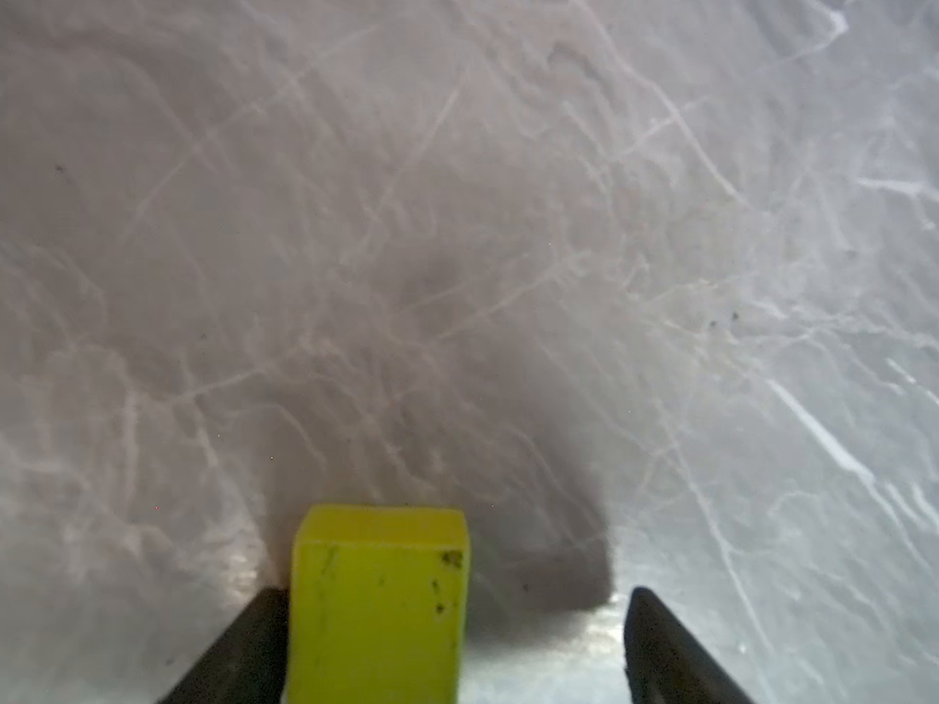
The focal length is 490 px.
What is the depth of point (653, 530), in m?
0.102
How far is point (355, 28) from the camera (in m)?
0.089
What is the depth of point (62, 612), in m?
0.095
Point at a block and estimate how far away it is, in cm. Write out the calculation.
Position in the image: (380, 568)
Edge pixels: (289, 642), (461, 648)
Apparent size = √((461 - 289)² + (648 - 642)²) = 172 px
Actual size ≈ 2.8 cm
Distance from the camera = focal length · actual size / apparent size = 490 · 2.8 / 172 = 8.0 cm
